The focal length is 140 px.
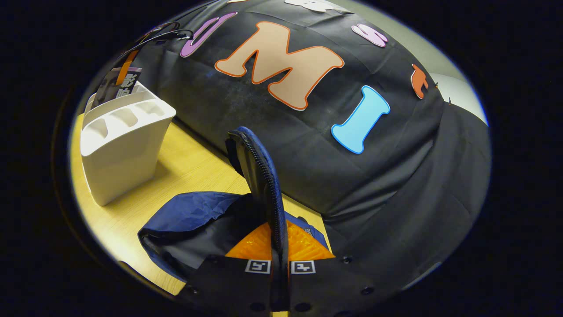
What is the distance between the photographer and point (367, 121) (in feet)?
1.444

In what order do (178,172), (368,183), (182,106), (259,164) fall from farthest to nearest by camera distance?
(368,183), (182,106), (178,172), (259,164)

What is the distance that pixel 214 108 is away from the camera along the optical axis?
0.442 metres

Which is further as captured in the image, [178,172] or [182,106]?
[182,106]

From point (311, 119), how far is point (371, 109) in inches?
9.83

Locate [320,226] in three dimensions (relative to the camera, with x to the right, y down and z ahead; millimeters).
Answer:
(175, 317, 546)

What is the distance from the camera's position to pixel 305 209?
1.988ft

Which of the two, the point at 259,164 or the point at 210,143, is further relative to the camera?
the point at 210,143

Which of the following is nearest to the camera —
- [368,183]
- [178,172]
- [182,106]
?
[178,172]

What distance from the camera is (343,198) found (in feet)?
1.902

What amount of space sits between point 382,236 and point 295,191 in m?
0.560

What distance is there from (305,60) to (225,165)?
52.0 cm

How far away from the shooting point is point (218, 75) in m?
0.372

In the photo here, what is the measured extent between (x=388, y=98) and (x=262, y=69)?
1.685 ft

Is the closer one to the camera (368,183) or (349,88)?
(349,88)

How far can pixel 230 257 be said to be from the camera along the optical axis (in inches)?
2.56

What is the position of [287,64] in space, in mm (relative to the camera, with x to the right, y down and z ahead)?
(20, -360, 349)

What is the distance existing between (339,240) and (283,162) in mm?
659

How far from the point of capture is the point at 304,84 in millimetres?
392

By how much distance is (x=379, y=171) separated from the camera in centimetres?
51.6

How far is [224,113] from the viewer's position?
0.452m

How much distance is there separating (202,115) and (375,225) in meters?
1.020

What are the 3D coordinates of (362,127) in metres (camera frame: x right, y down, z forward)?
(0.306, -0.149, 0.450)
